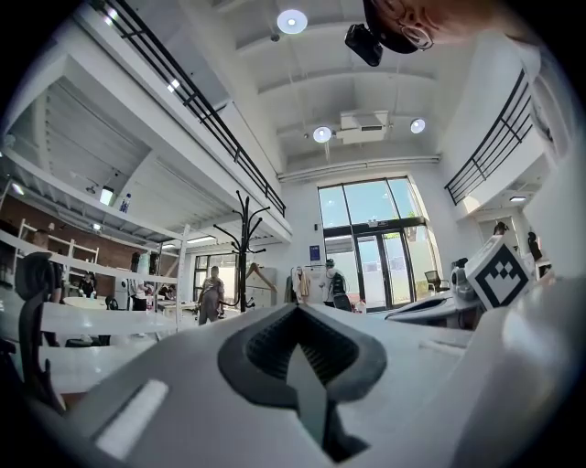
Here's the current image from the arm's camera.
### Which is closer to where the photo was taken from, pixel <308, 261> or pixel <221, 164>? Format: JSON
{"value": "pixel <221, 164>"}

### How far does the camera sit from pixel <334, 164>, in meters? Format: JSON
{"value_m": 4.05}

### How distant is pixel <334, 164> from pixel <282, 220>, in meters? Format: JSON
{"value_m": 2.53}

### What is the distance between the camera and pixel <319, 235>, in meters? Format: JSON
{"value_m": 4.07}

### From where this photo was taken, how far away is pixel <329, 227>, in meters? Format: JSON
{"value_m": 4.20}

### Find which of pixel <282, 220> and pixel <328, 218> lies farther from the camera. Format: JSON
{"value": "pixel <328, 218>"}

